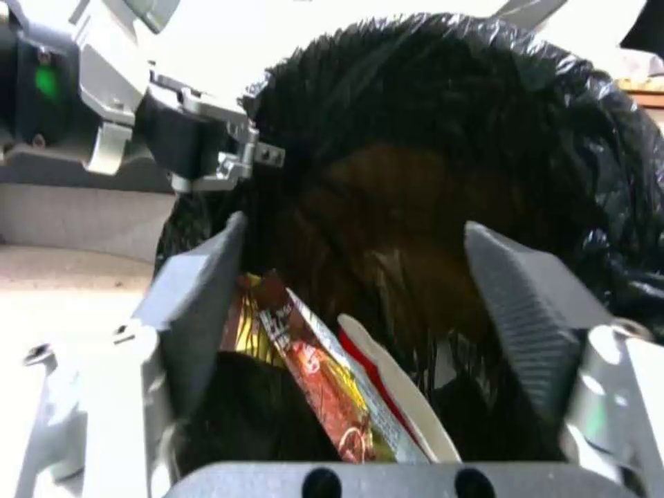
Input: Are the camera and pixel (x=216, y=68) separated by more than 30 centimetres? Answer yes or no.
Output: yes
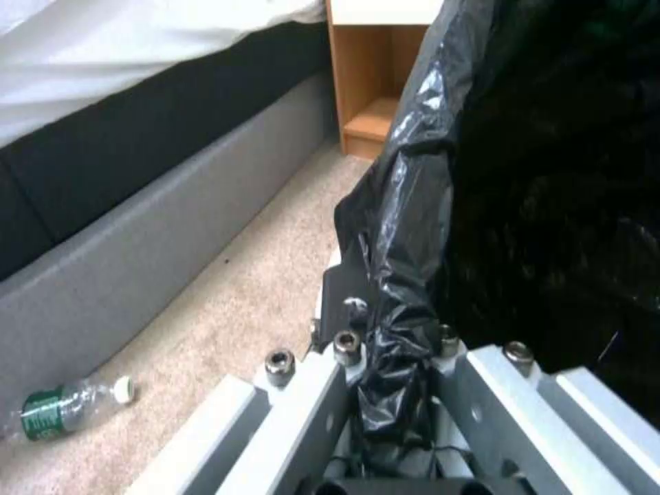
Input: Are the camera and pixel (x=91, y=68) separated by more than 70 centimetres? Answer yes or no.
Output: no
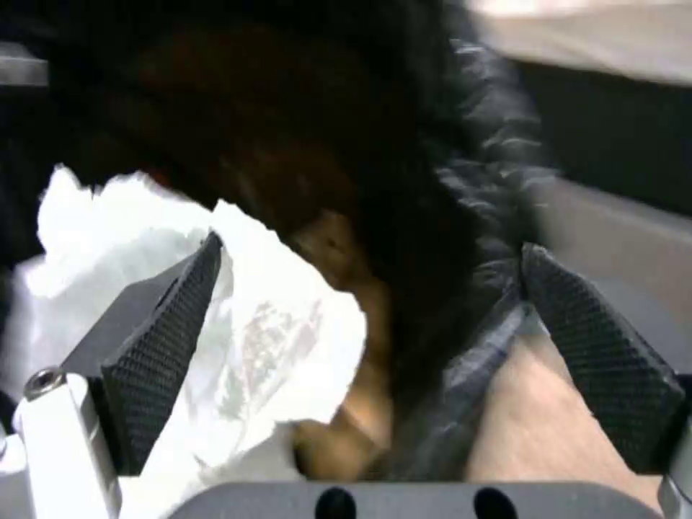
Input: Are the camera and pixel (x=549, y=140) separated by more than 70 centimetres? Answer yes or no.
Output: no
